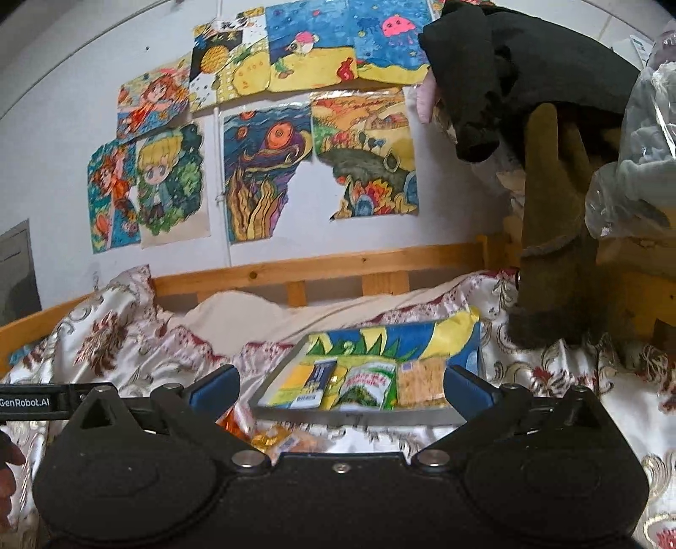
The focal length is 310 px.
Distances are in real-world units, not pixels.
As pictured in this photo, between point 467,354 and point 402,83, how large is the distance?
0.734 m

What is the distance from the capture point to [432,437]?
0.355m

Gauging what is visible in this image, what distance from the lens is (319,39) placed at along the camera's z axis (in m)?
0.710

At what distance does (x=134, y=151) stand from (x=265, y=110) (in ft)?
1.529

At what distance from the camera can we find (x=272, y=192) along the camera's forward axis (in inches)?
32.31

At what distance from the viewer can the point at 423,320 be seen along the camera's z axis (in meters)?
0.638

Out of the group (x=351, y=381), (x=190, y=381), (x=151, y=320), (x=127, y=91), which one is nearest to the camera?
(x=351, y=381)

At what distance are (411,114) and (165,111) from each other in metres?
0.751

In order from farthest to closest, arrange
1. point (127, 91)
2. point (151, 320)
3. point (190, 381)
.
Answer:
point (127, 91), point (151, 320), point (190, 381)

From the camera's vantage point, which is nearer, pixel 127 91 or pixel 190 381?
pixel 190 381

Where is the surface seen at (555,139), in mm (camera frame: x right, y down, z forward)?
(300, -212, 331)

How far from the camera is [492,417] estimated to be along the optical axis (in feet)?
0.231

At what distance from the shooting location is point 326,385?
1.710 feet

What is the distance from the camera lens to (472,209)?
2.649 ft

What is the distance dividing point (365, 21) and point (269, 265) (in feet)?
2.639

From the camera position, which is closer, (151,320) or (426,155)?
(151,320)

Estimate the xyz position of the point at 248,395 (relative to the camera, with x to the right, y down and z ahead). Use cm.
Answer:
(-16.9, 18.9, 53.2)

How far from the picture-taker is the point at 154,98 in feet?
2.465

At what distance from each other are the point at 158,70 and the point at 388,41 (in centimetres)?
75.4

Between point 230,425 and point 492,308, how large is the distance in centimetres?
49.4

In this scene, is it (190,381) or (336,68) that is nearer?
(190,381)

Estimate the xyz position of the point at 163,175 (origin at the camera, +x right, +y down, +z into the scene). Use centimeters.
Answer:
(-54.7, -35.3, 81.0)

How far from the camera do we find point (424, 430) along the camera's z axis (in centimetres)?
36.8
